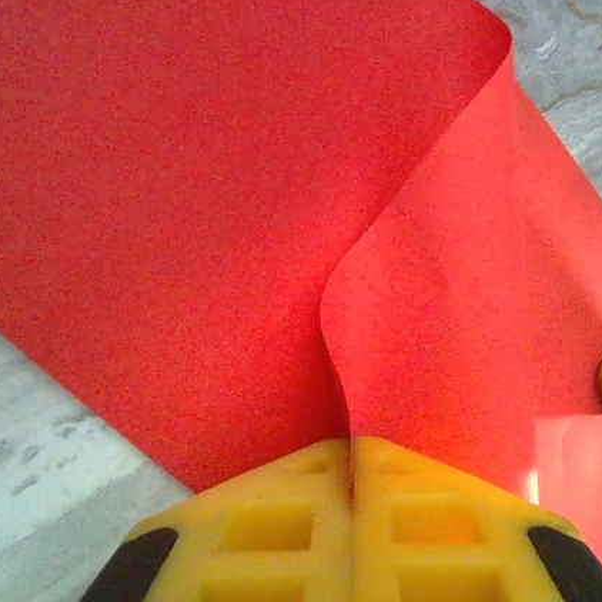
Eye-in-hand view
Relative to where the gripper currently aims, the thin red paper sheet near column 163, row 160 lies 2.9 cm to the left and 4.9 cm up.
The approach depth from the fingertips to the thin red paper sheet near column 163, row 160 is about 1.5 cm.
